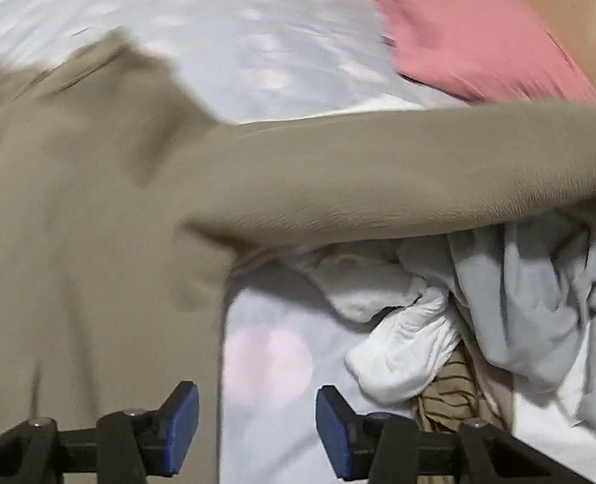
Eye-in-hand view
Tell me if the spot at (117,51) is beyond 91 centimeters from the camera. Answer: nope
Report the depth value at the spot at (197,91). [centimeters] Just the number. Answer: 56.8
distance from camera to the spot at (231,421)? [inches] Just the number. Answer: 11.1
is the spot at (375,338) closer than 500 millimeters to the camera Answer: yep
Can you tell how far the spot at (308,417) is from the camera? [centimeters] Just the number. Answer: 29.4
